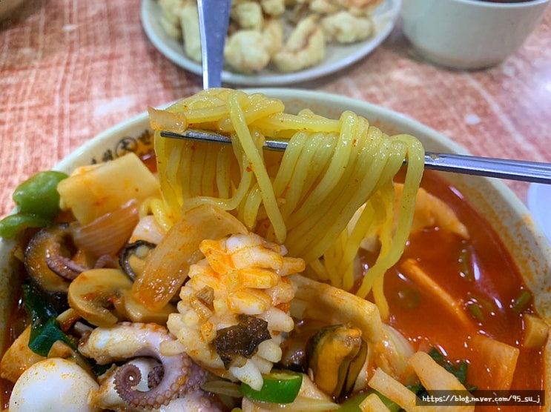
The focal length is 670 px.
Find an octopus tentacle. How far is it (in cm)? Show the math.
Location: (130, 374)
Opposite edges: (90, 333), (193, 390)
Span in pixels = √((193 − 90)² + (390 − 333)²) = 118 px
Physical span ≈ 4.1 cm
Depth = focal length × physical span / span in pixels = 670 × 4.1 / 118 = 23.3 cm
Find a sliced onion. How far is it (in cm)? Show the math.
Location: (108, 230)
Opposite edges: (79, 247), (138, 210)
Span in pixels = √((138 − 79)² + (247 − 210)²) = 70 px
Physical span ≈ 2.9 cm
Depth = focal length × physical span / span in pixels = 670 × 2.9 / 70 = 27.8 cm
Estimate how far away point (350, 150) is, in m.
0.232
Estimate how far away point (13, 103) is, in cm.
39.1
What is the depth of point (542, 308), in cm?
27.7
